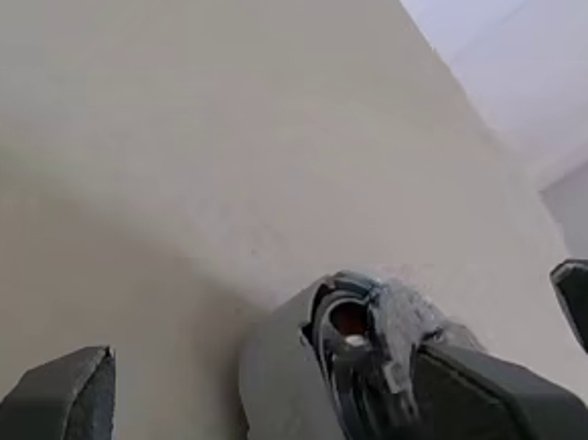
3D distance between pixel column 191, row 120 and pixel column 434, row 430 - 8 inches
measured depth of pixel column 434, row 430 - 4 inches
deeper of pixel column 309, row 268 and pixel column 315, row 159 - Pixel column 315, row 159
pixel column 560, row 396 z-depth - 3 inches
pixel column 191, row 120 rearward offset from pixel column 368, row 390 - 3 inches
pixel column 96, row 301 camera depth - 7 inches
